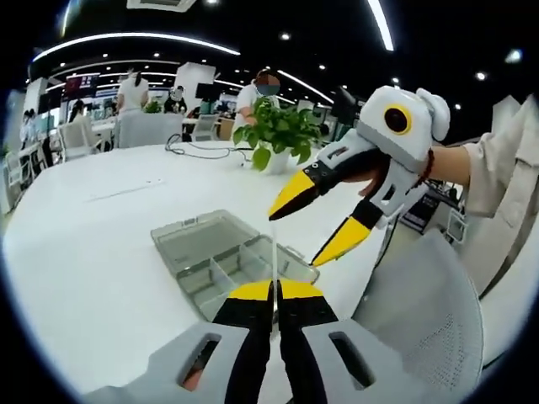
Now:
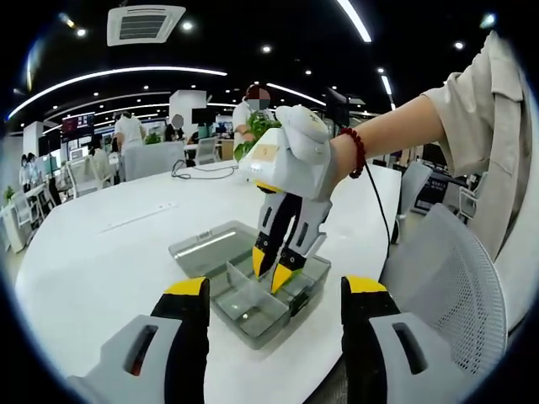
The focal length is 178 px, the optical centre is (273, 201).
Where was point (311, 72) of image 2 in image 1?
[325, 68]
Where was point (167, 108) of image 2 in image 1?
[173, 78]
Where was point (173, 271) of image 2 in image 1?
[153, 259]
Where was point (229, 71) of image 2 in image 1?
[243, 51]
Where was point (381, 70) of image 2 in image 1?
[395, 80]
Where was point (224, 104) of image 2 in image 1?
[231, 84]
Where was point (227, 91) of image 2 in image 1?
[237, 71]
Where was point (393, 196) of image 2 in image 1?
hidden
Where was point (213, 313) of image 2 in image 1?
[190, 310]
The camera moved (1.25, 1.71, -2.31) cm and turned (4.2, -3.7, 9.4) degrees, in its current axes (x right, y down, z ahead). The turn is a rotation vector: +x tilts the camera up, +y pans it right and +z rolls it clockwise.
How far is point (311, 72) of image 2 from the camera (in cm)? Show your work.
Same point in image 1: (325, 68)
Lens distortion: too large to triangulate
Estimated depth ≈ 395.8 cm
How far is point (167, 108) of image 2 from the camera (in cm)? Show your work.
Same point in image 1: (173, 78)
Lens distortion: too large to triangulate
Estimated depth ≈ 483.7 cm
